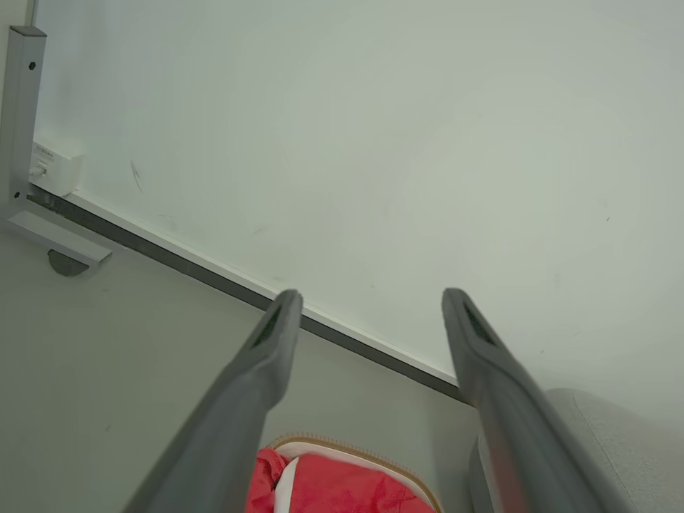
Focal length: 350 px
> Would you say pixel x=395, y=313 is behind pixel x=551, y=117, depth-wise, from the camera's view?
Yes
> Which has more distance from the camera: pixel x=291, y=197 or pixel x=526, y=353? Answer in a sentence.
Pixel x=526, y=353 sits farther back.
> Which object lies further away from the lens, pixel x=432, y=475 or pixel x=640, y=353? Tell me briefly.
Pixel x=640, y=353, I'd say.
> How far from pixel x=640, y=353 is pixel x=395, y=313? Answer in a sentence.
They're about 656 millimeters apart.
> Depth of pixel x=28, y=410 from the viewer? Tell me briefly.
474 millimeters or so.
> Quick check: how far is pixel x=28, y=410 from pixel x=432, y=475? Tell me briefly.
About 715 millimeters, straight-line.
